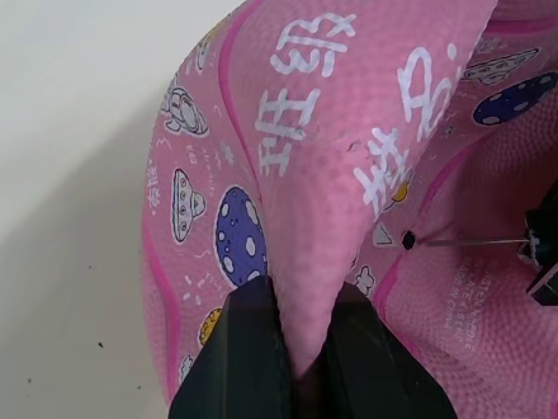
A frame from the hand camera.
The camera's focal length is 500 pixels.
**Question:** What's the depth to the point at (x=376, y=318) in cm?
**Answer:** 7.3 centimetres.

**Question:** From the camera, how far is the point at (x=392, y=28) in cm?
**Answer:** 7.6 centimetres.

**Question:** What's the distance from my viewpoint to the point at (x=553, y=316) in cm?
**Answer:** 14.4 centimetres.

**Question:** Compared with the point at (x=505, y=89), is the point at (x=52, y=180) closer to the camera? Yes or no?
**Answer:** No.

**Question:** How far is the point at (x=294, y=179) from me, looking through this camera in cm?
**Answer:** 7.0 centimetres.

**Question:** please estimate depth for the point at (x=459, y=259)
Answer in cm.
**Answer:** 16.5 centimetres.

